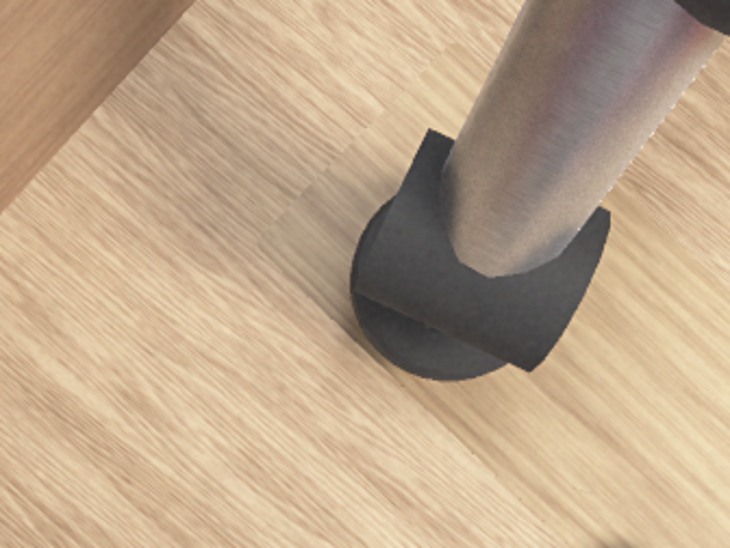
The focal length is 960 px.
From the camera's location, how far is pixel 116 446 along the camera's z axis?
2.212 ft

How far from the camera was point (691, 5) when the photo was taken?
37.9cm

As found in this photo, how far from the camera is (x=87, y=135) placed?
715 mm

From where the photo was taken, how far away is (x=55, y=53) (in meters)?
0.609
